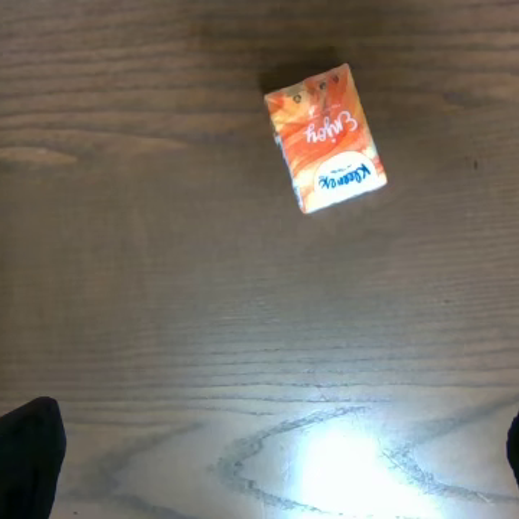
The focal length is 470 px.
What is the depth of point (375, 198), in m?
0.30
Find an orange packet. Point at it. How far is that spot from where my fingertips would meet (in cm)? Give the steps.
Where the fingertips would meet: at (278, 427), depth: about 9.5 cm
Orange packet: at (316, 108), depth: about 27.1 cm
Forward = object depth - fingertip depth = 27.1 - 9.5 = 17.6 cm
Right of the fingertips: about 2.0 cm
Down from the fingertips: about -12.2 cm
Straight-line distance = sqrt(forward^2 + right^2 + down^2) = sqrt(17.6^2 + 2.0^2 + (-12.2)^2) = 21.5 cm
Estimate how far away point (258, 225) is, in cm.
30.6
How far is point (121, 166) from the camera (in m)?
0.31
